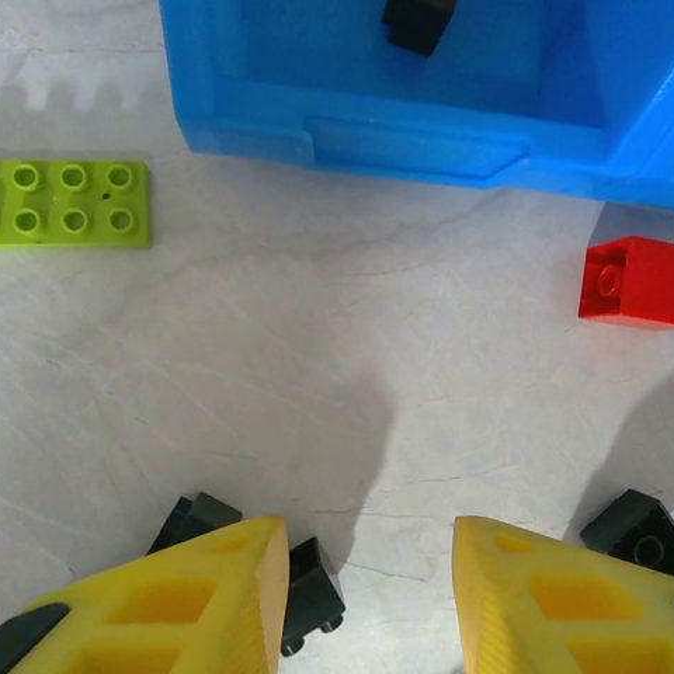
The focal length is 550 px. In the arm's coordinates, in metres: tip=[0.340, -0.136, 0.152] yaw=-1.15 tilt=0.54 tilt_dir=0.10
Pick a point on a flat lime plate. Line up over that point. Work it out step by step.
Flat lime plate: at (55, 204)
Spot straight below the gripper: (306, 445)
Offset right in the picture ≈ -0.093 m
Offset up in the picture ≈ 0.091 m
Picture right, in the arm's axes = (cos(yaw), sin(yaw)) = (cos(-1.15), sin(-1.15)) = (0.408, -0.913)
Picture up, in the arm's axes = (-sin(yaw), cos(yaw)) = (0.913, 0.408)
Move = offset right · picture right + offset up · picture up = -0.093 · (0.408, -0.913) + 0.091 · (0.913, 0.408) = (0.045, 0.122) m
Goal = tip + move = (0.340, -0.136) + (0.045, 0.122) = (0.385, -0.014) m
Distance to move = √(0.045² + 0.122²) = 0.130 m
Lined up to begin with (within 0.02 m)? 0.130 ≥ 0.02, so no
